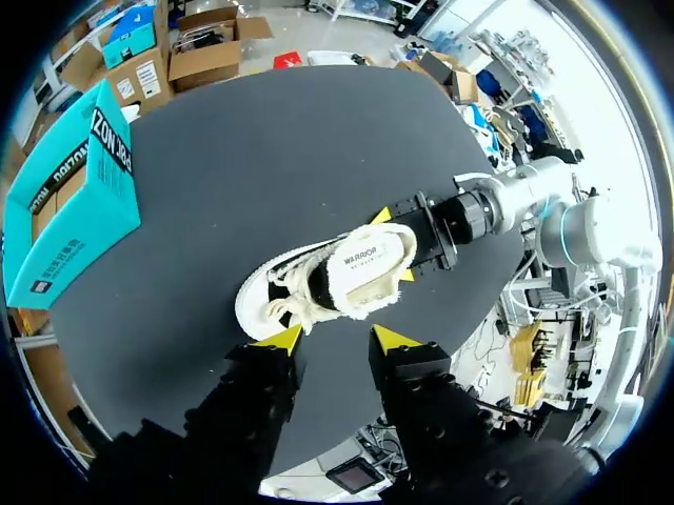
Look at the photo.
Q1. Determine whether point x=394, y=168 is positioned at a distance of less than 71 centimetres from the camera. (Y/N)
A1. Y

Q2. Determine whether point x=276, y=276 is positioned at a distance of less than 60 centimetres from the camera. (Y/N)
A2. Y

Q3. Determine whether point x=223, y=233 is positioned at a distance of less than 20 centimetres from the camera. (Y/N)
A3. N

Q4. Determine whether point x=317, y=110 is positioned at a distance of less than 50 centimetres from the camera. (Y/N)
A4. Y

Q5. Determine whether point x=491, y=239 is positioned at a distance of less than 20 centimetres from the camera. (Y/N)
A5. N

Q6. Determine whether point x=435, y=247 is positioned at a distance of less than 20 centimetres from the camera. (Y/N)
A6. N

